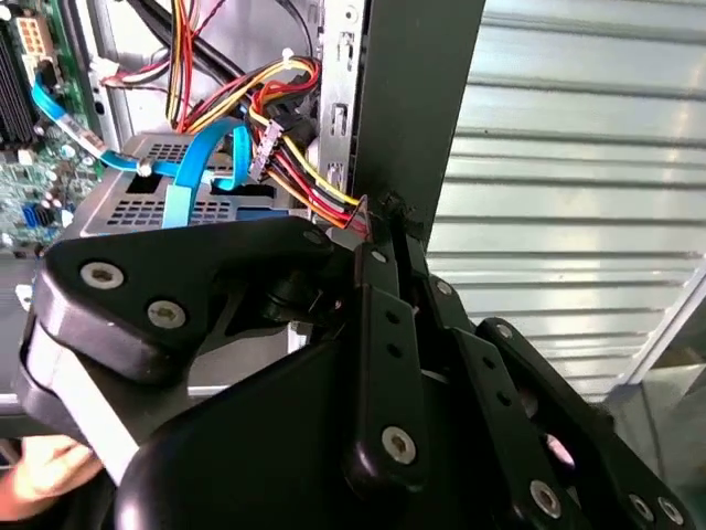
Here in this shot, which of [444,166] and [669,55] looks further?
[669,55]

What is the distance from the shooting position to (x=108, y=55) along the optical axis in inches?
10.81

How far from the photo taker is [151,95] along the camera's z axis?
29.4 centimetres

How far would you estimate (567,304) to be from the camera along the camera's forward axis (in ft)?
1.588

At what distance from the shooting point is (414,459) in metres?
0.064

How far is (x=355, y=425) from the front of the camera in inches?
2.57

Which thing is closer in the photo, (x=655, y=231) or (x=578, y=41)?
(x=578, y=41)

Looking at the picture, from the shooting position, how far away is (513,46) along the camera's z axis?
31.4cm

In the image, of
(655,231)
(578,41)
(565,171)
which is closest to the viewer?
(578,41)

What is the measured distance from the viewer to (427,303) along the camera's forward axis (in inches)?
4.71

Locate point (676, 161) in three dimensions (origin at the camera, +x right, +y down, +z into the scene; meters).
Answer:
(0.295, -0.091, 0.391)

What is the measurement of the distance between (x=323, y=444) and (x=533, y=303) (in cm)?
45.7

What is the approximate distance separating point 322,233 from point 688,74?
38.2 cm

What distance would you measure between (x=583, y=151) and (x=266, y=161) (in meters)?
0.323

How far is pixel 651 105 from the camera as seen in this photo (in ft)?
1.163

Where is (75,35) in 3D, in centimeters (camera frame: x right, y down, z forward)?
(-16.9, -13.9, 26.4)

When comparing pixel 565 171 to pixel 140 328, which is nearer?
pixel 140 328

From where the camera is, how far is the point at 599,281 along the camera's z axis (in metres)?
0.469

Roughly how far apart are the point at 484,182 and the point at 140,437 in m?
0.363

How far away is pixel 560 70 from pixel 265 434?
1.176 feet

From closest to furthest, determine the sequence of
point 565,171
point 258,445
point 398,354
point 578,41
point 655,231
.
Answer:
point 258,445
point 398,354
point 578,41
point 565,171
point 655,231

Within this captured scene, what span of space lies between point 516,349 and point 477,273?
0.337 meters

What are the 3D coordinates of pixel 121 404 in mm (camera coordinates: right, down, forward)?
(-34, 21, 65)
